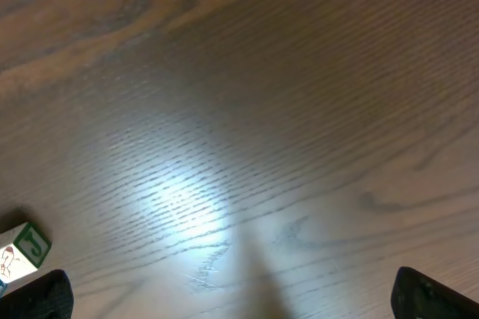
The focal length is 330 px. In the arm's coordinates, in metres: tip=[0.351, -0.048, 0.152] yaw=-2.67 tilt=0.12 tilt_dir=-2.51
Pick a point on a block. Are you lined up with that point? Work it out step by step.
Block: pixel (14, 255)
Spot straight below the gripper: (201, 138)
Gap right in the image: about -0.144 m
Gap up in the image: about -0.079 m
Image right, in the arm's axes = (cos(yaw), sin(yaw)) = (cos(-2.67), sin(-2.67)) = (-0.891, -0.454)
Image up, in the arm's axes = (-sin(yaw), cos(yaw)) = (0.454, -0.891)
Move = gap right * image right + gap up * image up = -0.144 * (-0.891, -0.454) + (-0.079) * (0.454, -0.891) = (0.092, 0.136) m
Target = tip + move = (0.351, -0.048) + (0.092, 0.136) = (0.443, 0.088) m
Distance to move = sqrt(0.092^2 + 0.136^2) = 0.164 m
Lined up (within 0.02 m)? 0.164 >= 0.02, so no
